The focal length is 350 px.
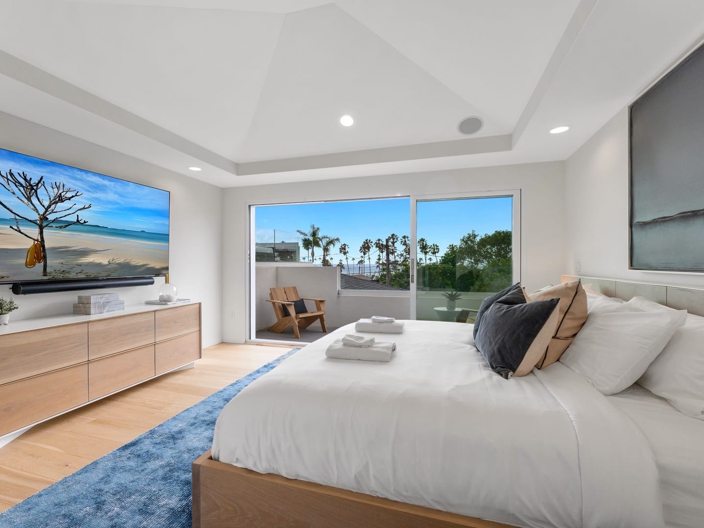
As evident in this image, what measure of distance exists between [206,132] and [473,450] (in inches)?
139

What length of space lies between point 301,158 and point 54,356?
2908mm

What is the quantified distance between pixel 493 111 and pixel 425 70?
2.37 feet

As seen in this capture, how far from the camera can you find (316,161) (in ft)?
13.0

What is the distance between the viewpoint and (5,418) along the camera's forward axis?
2099 millimetres

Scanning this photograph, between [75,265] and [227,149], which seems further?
[227,149]

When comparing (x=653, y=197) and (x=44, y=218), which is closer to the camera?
(x=653, y=197)

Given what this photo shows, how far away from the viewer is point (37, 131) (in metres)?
2.67

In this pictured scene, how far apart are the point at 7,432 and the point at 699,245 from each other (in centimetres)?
400

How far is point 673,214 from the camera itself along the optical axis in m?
1.92

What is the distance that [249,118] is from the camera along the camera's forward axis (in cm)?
355

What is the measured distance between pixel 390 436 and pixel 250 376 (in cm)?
259

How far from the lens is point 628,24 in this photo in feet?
5.35

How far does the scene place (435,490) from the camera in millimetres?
1175

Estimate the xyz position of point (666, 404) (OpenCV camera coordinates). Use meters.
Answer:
(1.14, 0.51, 1.31)

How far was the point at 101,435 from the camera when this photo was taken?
231cm

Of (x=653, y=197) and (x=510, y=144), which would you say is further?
(x=510, y=144)

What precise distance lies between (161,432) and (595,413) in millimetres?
2481

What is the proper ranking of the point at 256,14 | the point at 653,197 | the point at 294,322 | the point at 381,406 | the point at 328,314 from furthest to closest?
the point at 328,314
the point at 294,322
the point at 256,14
the point at 653,197
the point at 381,406

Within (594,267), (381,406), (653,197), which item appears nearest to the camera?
(381,406)

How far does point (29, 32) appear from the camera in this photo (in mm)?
2037

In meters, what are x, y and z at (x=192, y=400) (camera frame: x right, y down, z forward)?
(-1.36, 1.15, 2.92)

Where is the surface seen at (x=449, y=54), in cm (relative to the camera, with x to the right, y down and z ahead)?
(70, -152, 257)
